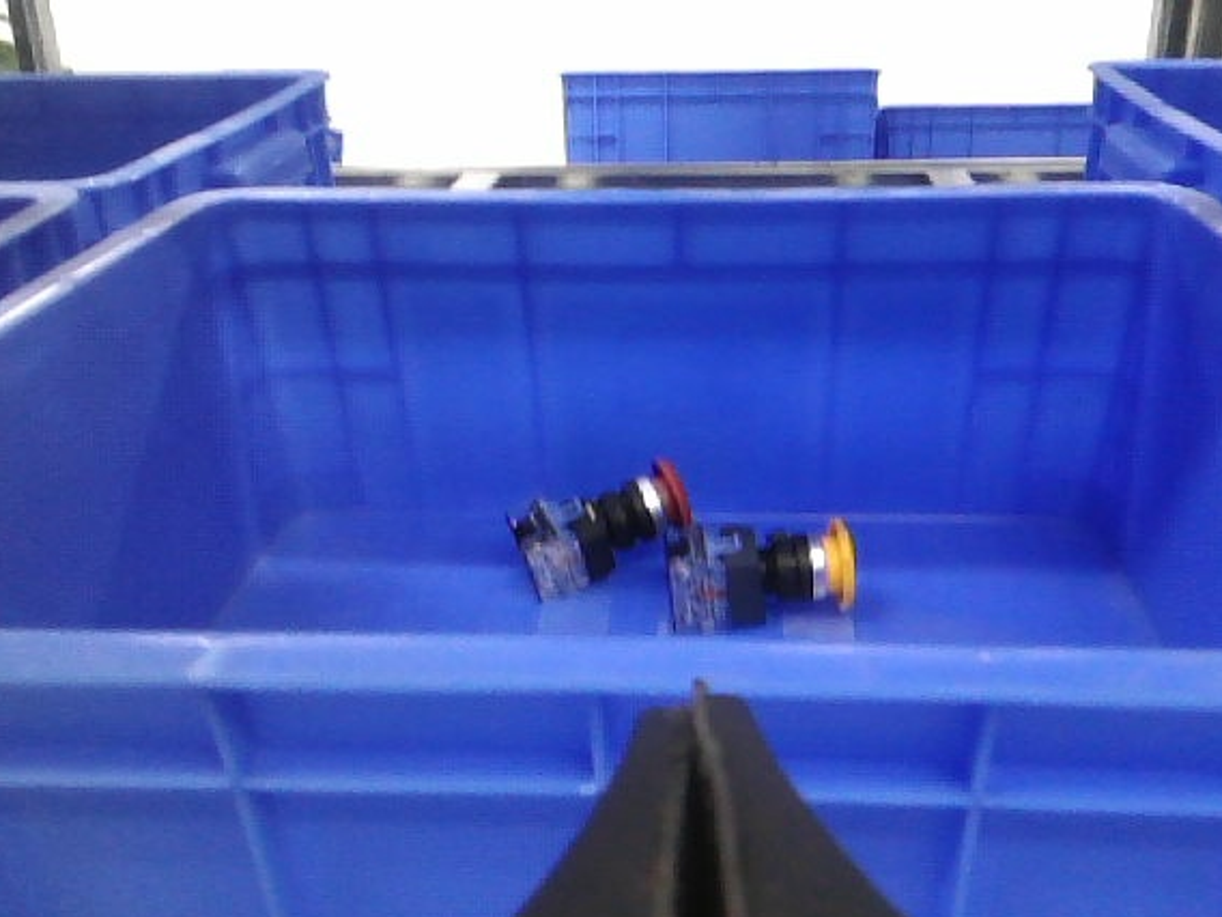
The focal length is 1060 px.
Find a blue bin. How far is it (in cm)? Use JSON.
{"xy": [648, 117], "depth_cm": 145.3}
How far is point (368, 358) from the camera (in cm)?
49.4
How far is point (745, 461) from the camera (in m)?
0.512
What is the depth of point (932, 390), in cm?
48.9
